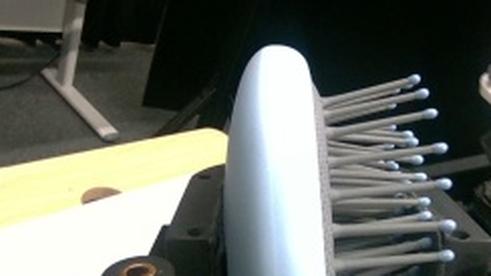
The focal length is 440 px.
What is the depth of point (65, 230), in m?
0.39
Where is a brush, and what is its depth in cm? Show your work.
Pixel: (337, 232)
Opposite edges: (226, 230), (451, 230)
Apparent size = 451 - 226 = 225 px
Real size ≈ 4.2 cm
Distance from the camera = focal length · real size / apparent size = 440 · 4.2 / 225 = 8.2 cm
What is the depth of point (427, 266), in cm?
8.1
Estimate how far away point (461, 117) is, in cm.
116.7
